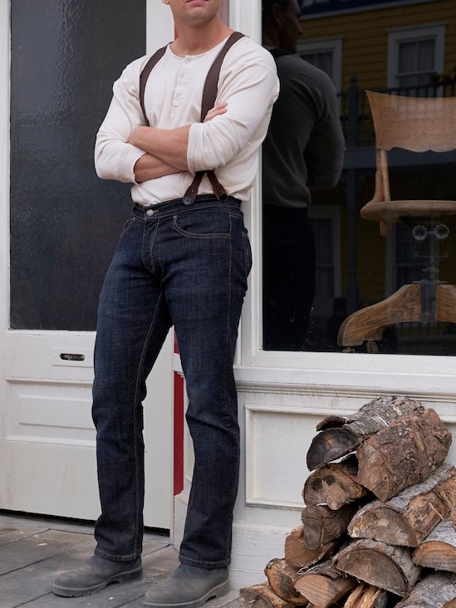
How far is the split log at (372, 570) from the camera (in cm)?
264.5
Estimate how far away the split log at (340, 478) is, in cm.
279.9
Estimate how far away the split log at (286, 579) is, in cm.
283.7
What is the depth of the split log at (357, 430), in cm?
284.4
